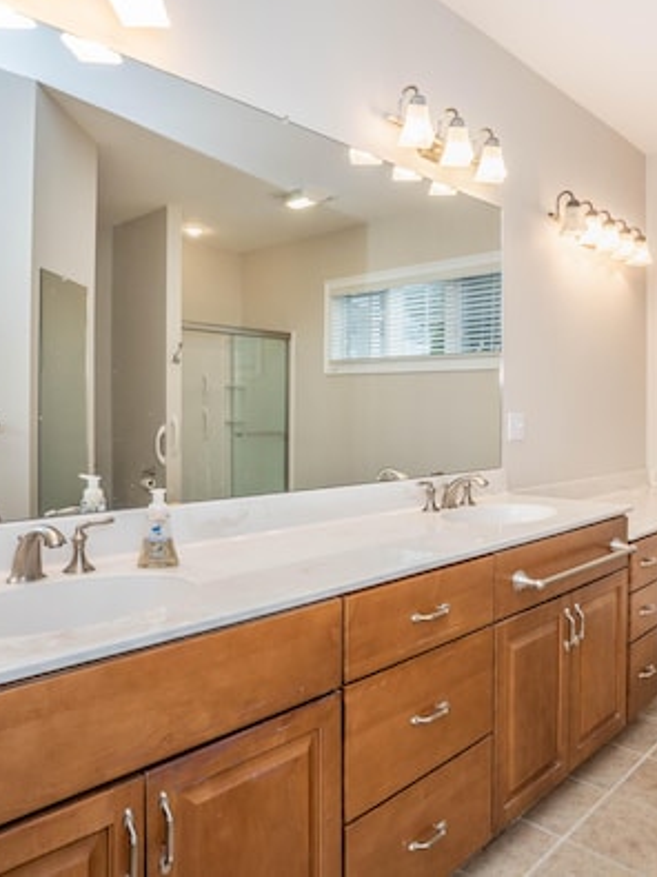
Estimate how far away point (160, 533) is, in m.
1.382
